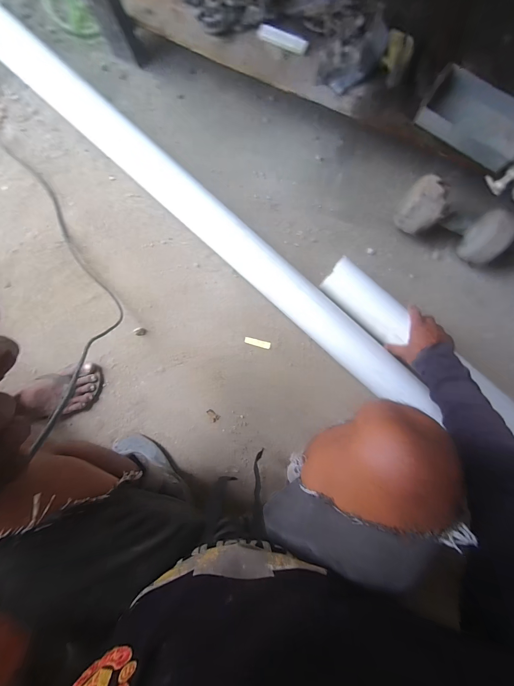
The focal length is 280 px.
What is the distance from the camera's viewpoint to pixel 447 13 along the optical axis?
557mm

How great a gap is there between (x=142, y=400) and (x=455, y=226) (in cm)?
82.8

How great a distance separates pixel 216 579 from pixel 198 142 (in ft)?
2.738

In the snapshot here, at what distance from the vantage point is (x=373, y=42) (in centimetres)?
54.5

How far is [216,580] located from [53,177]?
88.9 cm

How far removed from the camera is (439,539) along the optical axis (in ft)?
0.785

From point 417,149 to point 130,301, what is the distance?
0.778 metres

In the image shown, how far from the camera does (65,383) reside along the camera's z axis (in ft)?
2.103

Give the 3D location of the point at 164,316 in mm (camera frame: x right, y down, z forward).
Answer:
(-228, -66, 680)

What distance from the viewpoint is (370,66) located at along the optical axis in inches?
22.19

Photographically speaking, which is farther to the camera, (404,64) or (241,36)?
(241,36)

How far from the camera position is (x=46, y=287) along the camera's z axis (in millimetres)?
680

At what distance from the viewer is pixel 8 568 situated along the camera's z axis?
262 mm

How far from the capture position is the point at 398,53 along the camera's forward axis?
0.542m

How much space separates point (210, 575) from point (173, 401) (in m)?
0.459

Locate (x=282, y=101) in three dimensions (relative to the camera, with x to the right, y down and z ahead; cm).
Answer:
(6.2, -59.5, 68.2)

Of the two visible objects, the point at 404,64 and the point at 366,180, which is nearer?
the point at 404,64

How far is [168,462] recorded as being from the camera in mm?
653

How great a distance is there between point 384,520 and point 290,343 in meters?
0.463

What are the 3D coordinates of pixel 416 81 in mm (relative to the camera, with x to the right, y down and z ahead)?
(334, -547, 580)
